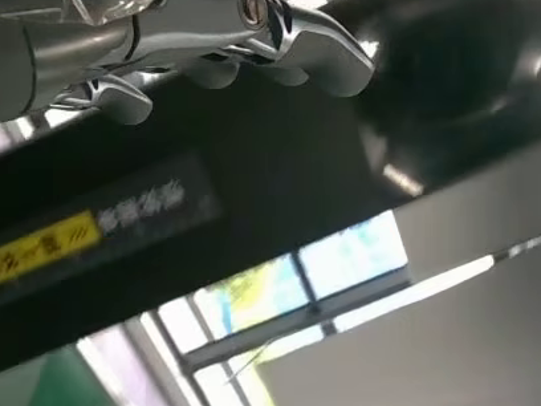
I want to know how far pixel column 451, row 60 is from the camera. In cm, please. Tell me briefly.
The camera is 37.3 cm from pixel column 451, row 60.
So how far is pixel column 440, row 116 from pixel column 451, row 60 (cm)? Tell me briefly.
About 3.5 cm apart.
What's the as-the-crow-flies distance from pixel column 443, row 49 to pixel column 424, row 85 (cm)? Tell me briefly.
About 2.4 cm.
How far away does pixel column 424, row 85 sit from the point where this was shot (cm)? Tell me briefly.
The depth is 37.5 cm.
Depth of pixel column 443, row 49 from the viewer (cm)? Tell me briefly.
Roughly 37.0 cm.
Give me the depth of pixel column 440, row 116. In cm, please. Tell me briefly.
Close to 38.3 cm.
